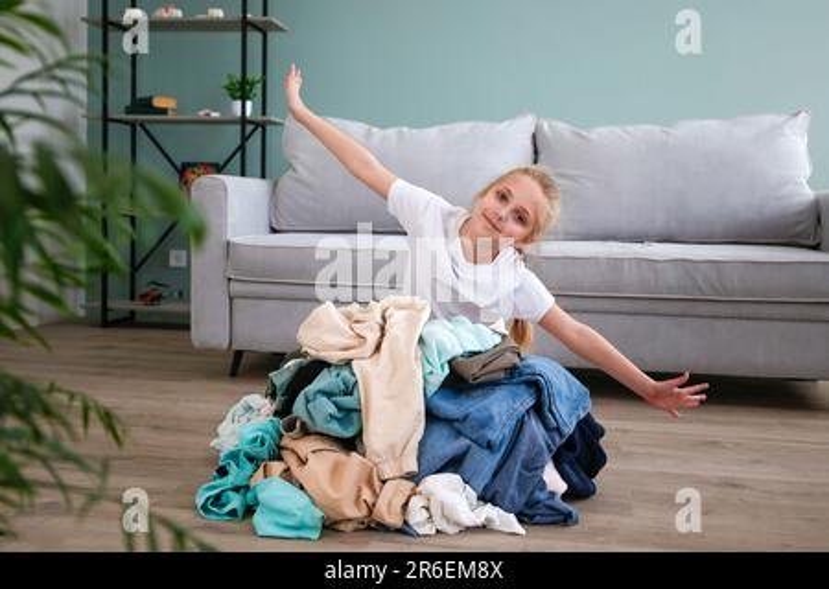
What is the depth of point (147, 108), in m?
3.566
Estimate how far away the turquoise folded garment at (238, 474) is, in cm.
143.3
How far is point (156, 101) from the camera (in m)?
3.566
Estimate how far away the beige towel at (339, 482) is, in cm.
133.1
